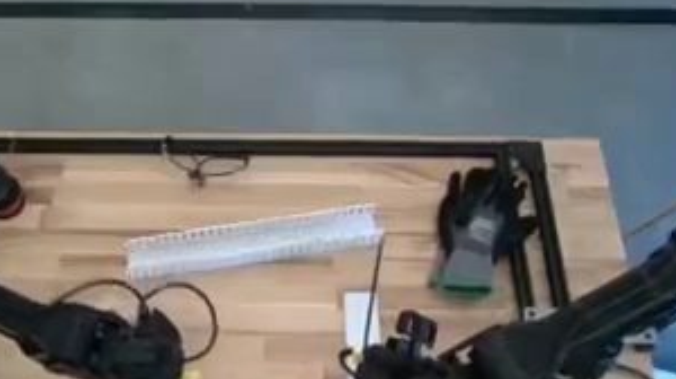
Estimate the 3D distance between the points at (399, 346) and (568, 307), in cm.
22.7
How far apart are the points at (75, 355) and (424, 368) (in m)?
0.40
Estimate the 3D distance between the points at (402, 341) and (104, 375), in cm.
36.4
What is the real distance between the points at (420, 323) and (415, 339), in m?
0.02
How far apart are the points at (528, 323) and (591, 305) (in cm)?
6.0
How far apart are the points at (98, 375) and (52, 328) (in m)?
0.08
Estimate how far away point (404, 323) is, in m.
0.89
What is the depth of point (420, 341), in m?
0.89
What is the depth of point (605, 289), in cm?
69.6
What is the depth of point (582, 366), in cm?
90.4
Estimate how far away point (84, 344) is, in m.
0.80
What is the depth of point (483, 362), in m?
0.73
